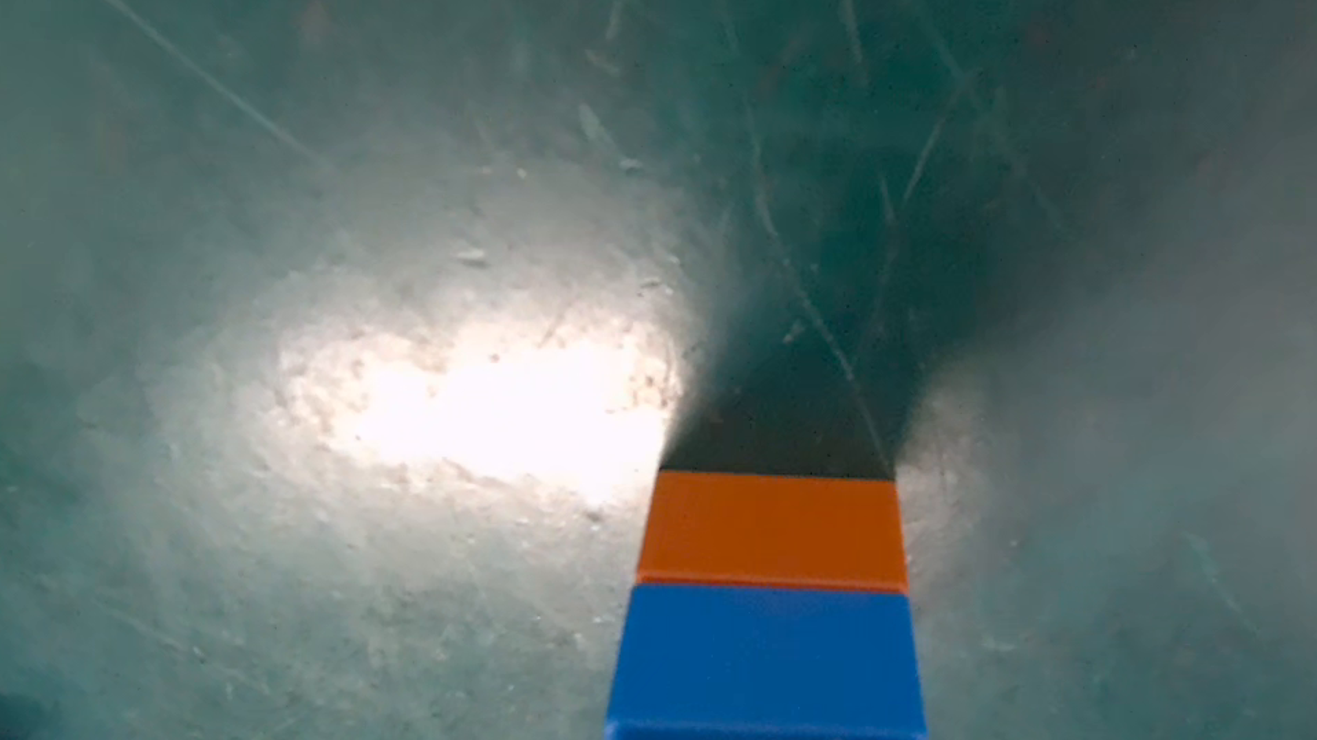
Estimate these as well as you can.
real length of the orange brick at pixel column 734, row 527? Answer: 0.031 m.
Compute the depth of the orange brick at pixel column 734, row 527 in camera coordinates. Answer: 0.113 m.
